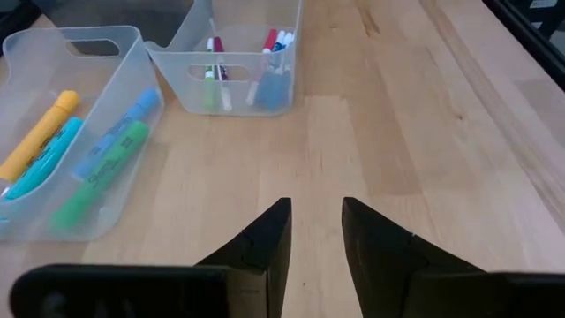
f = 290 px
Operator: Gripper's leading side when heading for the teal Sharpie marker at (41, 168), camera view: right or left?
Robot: left
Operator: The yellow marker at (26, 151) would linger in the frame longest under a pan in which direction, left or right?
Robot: left
